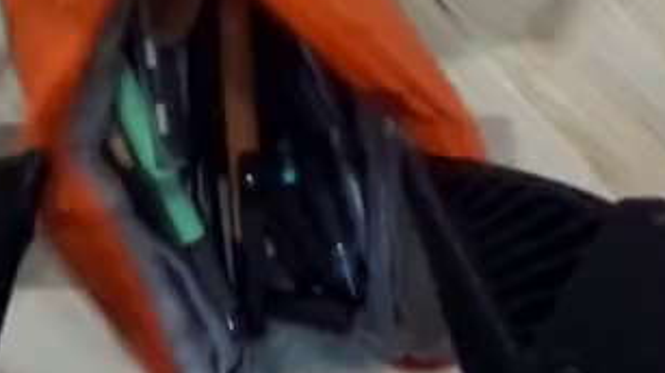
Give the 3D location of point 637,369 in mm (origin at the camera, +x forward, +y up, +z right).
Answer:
(117, -24, 40)

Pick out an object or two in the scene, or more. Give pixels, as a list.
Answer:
- open bag [189, 5]

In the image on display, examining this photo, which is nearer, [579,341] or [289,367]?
[579,341]

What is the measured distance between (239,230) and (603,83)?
14.3 centimetres

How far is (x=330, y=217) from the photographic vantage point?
0.27 meters

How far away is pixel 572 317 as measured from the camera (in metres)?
0.12

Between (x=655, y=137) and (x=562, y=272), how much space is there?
187 millimetres

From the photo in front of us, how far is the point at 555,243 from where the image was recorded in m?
0.15

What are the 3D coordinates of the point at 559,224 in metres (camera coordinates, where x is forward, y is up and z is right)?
(0.150, -0.006, 0.040)

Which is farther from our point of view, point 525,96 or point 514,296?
point 525,96

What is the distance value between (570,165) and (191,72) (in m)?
0.15

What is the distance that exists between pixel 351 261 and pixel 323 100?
0.06 metres

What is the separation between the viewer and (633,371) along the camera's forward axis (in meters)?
0.12

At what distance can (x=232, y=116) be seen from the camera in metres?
0.24

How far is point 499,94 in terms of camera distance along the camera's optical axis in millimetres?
294

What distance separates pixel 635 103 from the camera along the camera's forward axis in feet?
0.99

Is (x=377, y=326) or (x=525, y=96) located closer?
(x=377, y=326)

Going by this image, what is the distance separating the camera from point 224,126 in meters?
0.24
